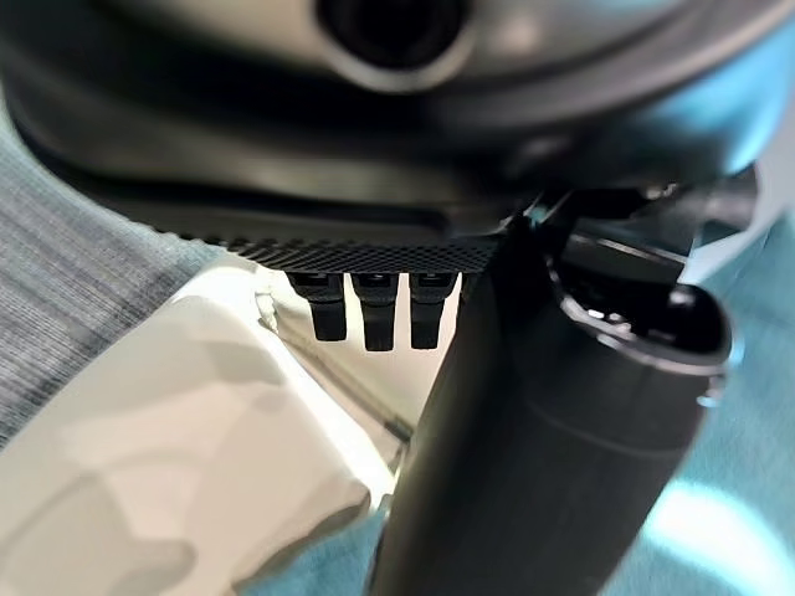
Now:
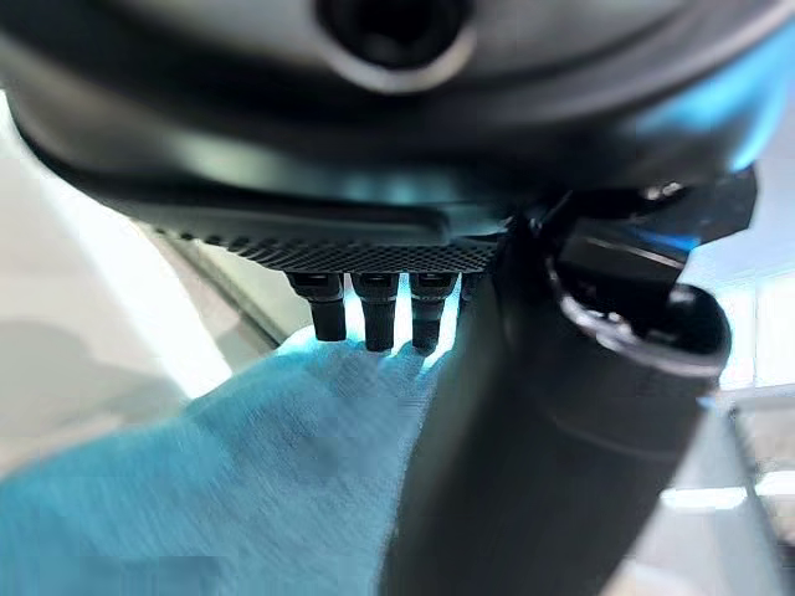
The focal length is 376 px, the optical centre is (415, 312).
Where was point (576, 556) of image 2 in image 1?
on the gripper
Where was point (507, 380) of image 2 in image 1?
on the gripper
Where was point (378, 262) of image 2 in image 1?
on the gripper
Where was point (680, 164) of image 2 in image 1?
on the gripper
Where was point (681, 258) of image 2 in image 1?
on the gripper
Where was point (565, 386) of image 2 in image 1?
on the gripper
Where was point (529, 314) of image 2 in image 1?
on the gripper
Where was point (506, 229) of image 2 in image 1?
on the gripper
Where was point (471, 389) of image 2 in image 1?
on the gripper
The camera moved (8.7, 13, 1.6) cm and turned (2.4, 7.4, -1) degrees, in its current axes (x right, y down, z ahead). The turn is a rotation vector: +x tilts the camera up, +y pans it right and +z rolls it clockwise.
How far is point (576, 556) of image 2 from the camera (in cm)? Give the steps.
Same point in image 1: it moves with the camera, so can't triangulate
Depth by eye ≈ 7.2 cm
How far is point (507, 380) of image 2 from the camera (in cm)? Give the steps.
Same point in image 1: it moves with the camera, so can't triangulate
Depth by eye ≈ 6.6 cm
